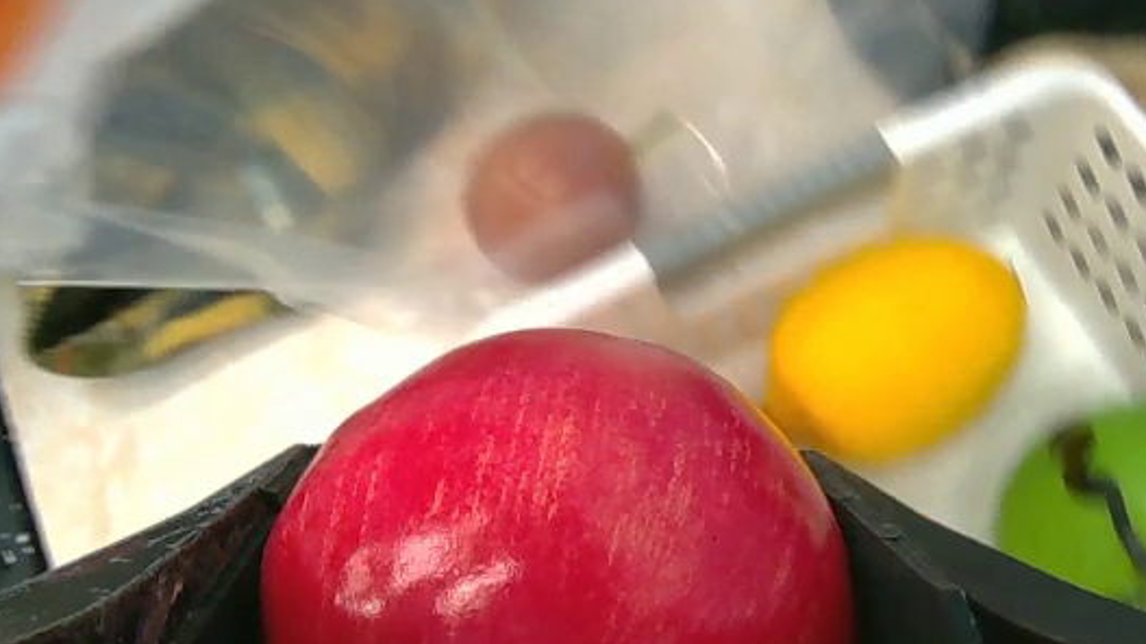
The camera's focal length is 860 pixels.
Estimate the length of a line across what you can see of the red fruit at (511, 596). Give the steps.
Real span ≈ 6.8 cm
Opposite edges: (264, 596), (849, 596)
Span in the image = 849 − 264 = 585 px
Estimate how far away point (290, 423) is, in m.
0.356
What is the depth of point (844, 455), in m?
0.259
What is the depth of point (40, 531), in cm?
36.3
